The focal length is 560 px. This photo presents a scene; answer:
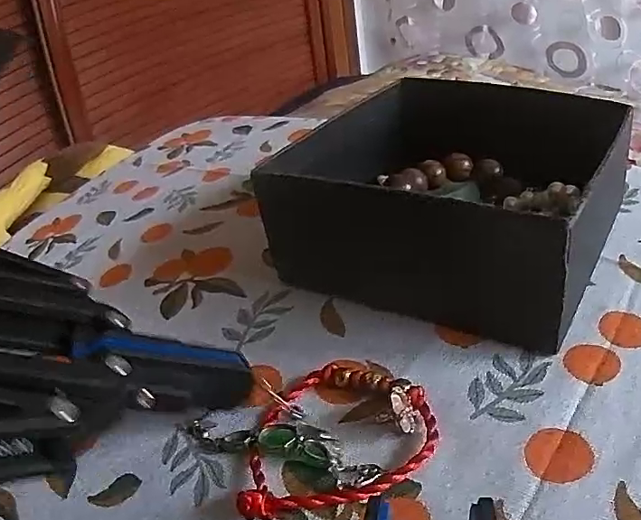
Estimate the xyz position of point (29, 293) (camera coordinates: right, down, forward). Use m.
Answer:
(-0.098, 0.006, 0.169)

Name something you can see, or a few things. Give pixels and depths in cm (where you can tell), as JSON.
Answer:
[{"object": "black box", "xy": [433, 247], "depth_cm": 18.6}, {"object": "red cord bracelet", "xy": [343, 438]}]

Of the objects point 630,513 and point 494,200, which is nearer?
point 630,513

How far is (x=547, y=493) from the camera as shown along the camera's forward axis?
13.9 centimetres

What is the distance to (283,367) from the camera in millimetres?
206

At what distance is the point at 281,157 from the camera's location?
232 millimetres

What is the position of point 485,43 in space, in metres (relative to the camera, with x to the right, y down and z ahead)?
(0.598, -0.880, 2.030)

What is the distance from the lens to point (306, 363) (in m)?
0.205

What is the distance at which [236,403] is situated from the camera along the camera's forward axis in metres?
0.184

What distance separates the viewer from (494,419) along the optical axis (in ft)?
0.541

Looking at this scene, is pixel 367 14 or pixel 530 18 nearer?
pixel 530 18

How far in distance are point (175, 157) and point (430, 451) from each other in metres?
0.340

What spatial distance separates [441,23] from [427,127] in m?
2.047

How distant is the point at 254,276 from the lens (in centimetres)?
26.1

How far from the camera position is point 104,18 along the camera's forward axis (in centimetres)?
89.1

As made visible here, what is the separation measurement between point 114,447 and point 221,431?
4.4 cm

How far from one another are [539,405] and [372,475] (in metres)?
0.059

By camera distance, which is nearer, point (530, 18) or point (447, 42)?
point (530, 18)
